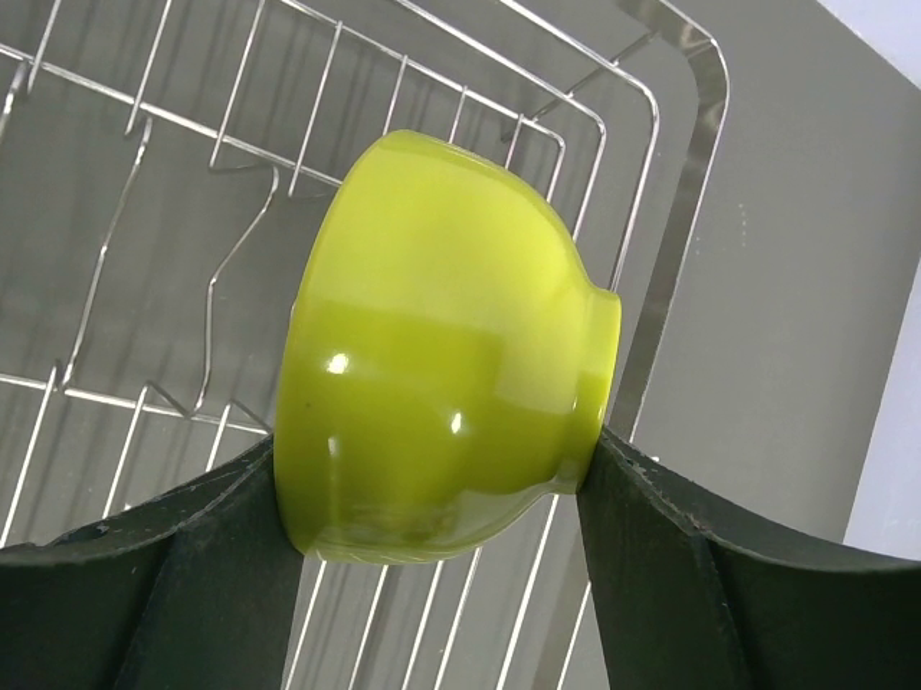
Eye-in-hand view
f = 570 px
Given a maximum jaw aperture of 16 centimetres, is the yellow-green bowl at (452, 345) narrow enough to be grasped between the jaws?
yes
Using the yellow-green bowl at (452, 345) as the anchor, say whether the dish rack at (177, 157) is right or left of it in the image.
left
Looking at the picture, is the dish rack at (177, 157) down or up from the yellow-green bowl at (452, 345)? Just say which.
up
